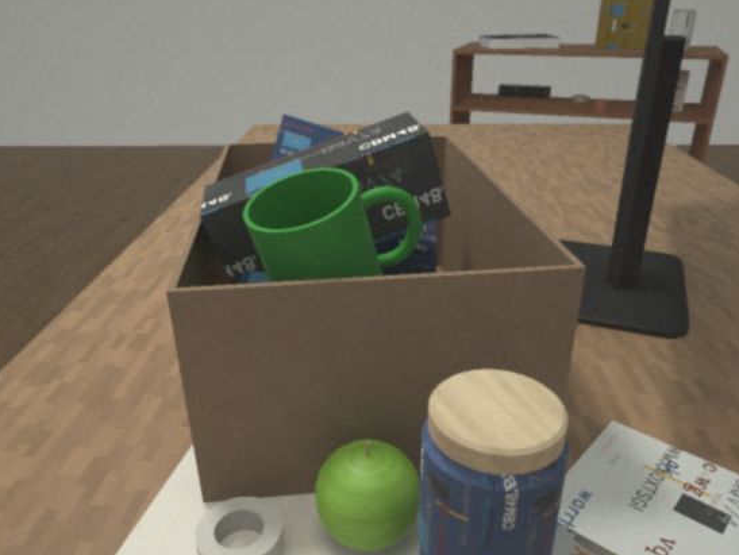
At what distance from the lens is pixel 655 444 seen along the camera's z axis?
0.47 metres

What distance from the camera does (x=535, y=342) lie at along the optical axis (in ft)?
1.35

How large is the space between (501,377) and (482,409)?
0.03 metres

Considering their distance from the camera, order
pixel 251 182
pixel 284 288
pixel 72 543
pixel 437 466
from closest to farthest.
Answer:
pixel 437 466 < pixel 284 288 < pixel 72 543 < pixel 251 182

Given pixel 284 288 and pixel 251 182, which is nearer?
pixel 284 288

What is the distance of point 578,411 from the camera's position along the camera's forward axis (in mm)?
532

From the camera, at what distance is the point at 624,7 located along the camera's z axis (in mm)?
2026

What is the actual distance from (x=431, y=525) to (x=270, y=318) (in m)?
0.15

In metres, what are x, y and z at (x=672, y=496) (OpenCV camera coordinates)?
(0.209, 0.151, 0.426)

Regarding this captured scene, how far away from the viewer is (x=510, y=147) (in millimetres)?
1373

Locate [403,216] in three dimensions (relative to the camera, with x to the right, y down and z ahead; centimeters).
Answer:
(2.6, -4.7, 48.0)

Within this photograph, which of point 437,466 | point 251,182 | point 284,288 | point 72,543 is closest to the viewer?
point 437,466

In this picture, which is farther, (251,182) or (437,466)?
(251,182)

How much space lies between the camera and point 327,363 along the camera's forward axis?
402mm

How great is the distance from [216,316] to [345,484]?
0.13m

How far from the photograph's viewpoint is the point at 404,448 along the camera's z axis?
440 mm

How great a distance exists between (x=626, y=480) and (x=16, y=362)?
1.846ft

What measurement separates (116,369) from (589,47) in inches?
80.08

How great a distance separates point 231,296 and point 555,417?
0.649 ft

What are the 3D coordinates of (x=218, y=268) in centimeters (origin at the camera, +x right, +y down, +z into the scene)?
(-13.6, -0.8, 55.5)

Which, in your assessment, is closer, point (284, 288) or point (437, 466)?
point (437, 466)

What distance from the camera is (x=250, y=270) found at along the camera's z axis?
0.48m

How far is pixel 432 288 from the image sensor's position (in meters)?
0.39
